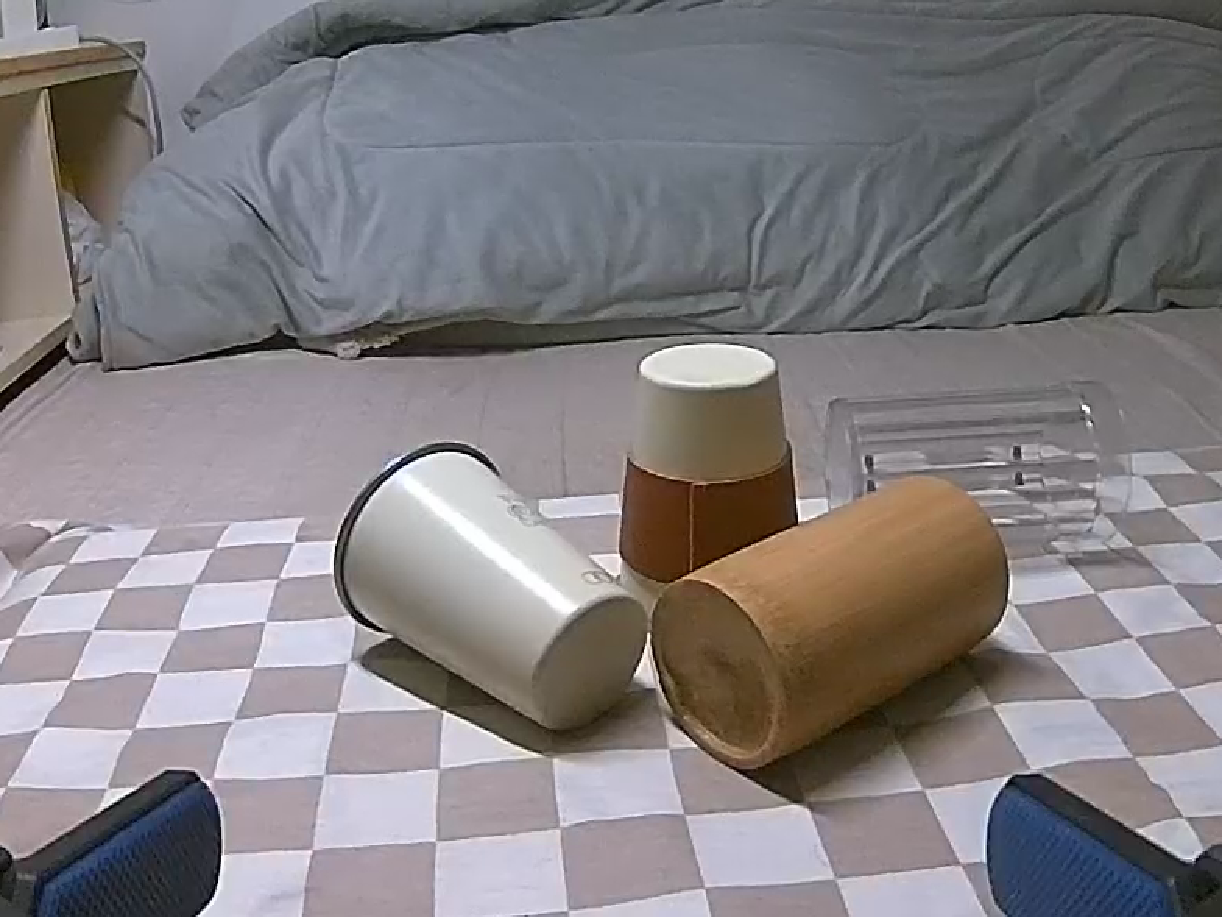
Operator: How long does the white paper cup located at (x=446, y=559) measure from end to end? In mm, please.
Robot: 125 mm.
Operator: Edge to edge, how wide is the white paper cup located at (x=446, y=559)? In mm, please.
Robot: 66 mm.
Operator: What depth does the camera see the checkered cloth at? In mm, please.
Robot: 335 mm.
